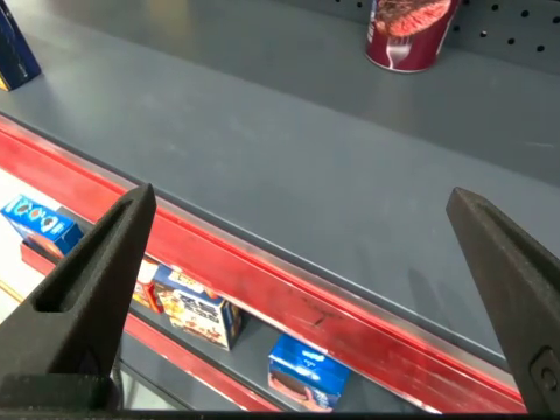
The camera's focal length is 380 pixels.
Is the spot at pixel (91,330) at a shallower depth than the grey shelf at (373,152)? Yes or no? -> yes
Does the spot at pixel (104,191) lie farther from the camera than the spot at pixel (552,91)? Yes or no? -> no
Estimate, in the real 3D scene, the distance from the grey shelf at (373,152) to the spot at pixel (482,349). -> 0.164 m
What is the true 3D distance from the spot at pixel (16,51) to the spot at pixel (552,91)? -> 0.505 m
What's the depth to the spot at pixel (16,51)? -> 0.330 m
